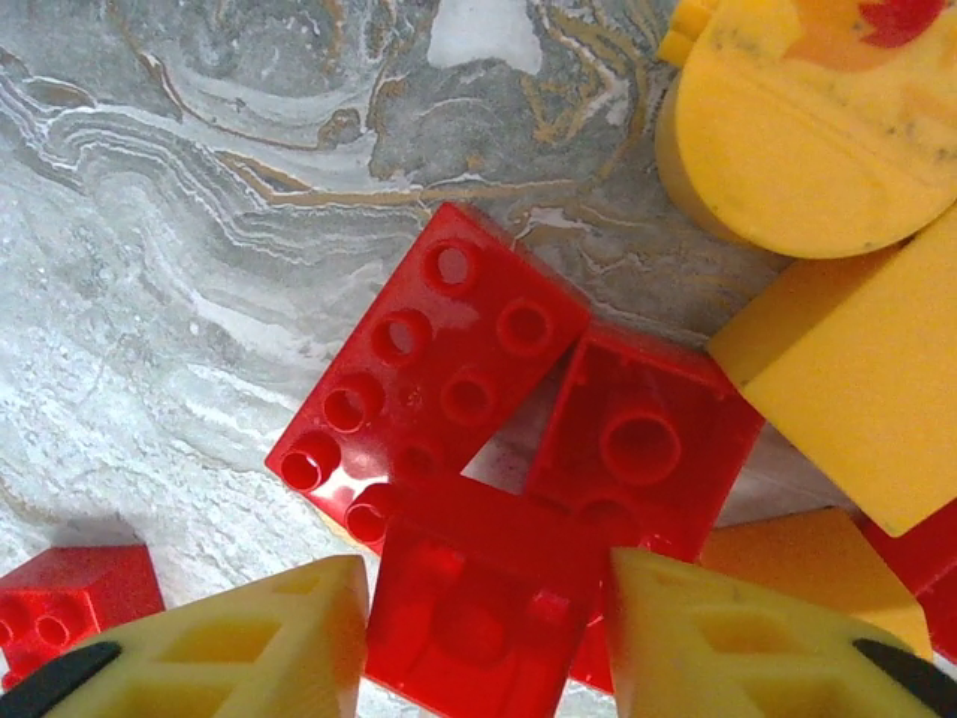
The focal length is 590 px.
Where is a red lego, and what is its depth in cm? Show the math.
Pixel: (467, 328)
Endpoints: (356, 328), (492, 432)
Apparent size = √((492 - 356)² + (432 - 328)²) = 171 px
Real size ≈ 3.1 cm
Distance = focal length · real size / apparent size = 590 · 3.1 / 171 = 10.7 cm
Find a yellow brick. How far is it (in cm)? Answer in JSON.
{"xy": [842, 352], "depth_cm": 7.9}
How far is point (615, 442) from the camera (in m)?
0.100
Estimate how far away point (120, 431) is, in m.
0.144
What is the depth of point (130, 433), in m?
0.144
